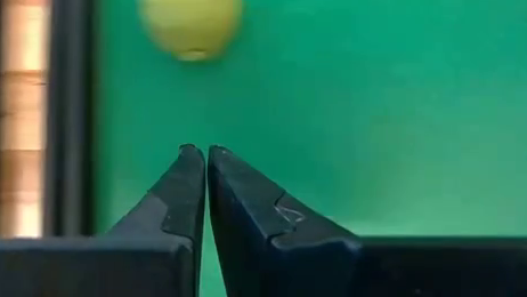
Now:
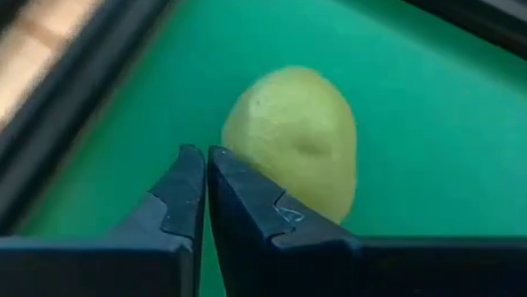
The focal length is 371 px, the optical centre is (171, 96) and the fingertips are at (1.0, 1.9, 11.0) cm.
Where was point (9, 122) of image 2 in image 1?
[50, 69]
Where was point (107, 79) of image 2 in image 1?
[88, 6]
